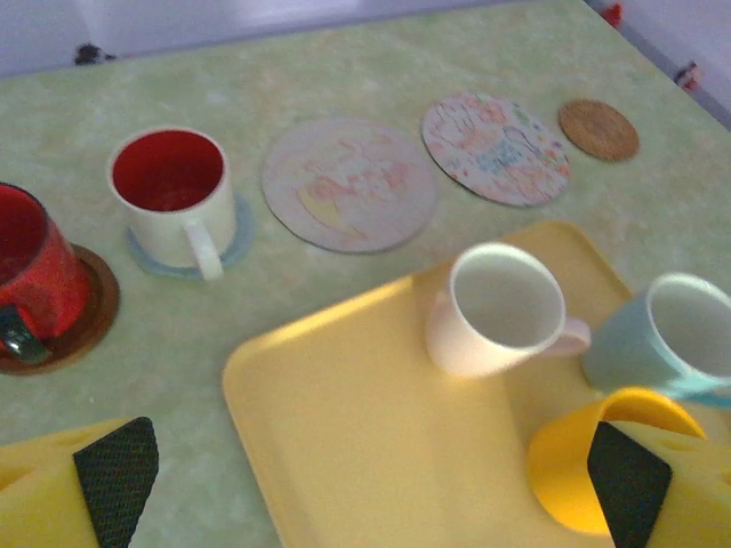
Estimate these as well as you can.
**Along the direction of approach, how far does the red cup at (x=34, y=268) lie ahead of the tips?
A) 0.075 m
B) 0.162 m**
B)

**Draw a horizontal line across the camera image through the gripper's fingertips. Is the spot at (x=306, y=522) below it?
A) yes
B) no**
A)

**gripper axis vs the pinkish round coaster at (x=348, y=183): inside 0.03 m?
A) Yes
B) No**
B)

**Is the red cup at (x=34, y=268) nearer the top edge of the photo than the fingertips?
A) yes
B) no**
A)

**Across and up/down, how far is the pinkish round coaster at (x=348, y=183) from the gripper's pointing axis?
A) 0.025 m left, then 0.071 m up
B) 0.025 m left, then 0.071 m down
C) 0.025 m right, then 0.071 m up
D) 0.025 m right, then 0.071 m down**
B)

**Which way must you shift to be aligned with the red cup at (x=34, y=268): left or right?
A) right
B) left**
B)

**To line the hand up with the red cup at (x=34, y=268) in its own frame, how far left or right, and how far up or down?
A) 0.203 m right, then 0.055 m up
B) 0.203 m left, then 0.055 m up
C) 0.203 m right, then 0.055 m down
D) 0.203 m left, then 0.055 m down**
D)

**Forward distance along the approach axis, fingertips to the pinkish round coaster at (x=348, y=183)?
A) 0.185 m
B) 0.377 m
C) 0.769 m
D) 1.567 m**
B)

